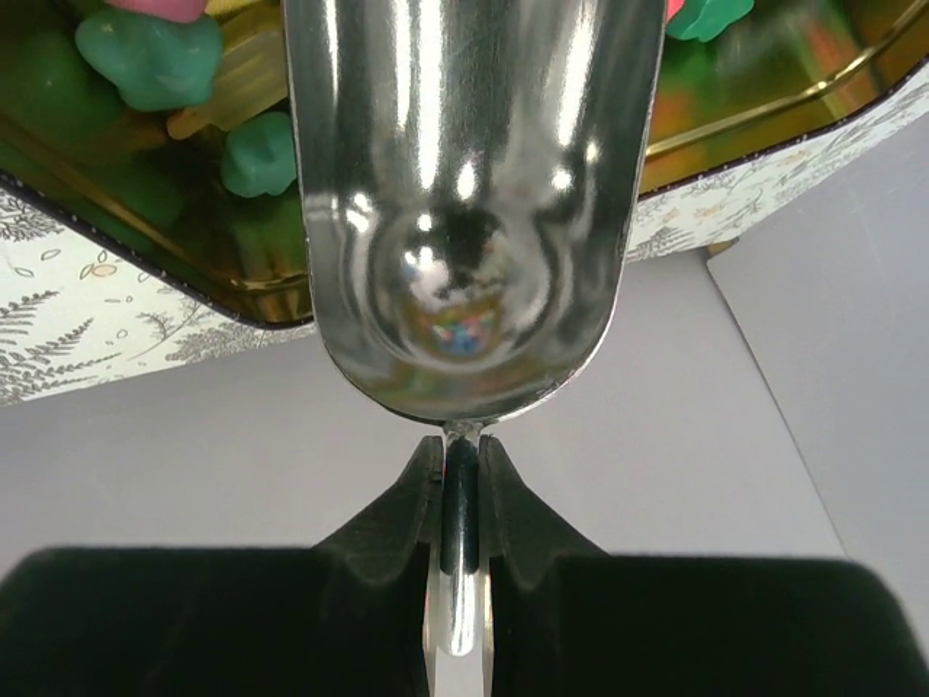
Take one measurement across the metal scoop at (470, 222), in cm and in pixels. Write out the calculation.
Real size ≈ 5.7 cm
Endpoints: (305, 222), (629, 222)
Size in pixels = 629 − 305 = 324 px
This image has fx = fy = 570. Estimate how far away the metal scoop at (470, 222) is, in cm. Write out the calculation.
Distance = focal length × real size ÷ size in pixels = 570 × 5.7 ÷ 324 = 10.0 cm
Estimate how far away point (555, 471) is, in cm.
42.0
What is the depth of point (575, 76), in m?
0.087
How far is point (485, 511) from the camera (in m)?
0.085
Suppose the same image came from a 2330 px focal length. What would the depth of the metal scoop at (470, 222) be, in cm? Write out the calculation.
Distance = focal length × real size ÷ size in pixels = 2330 × 5.7 ÷ 324 = 41.0 cm
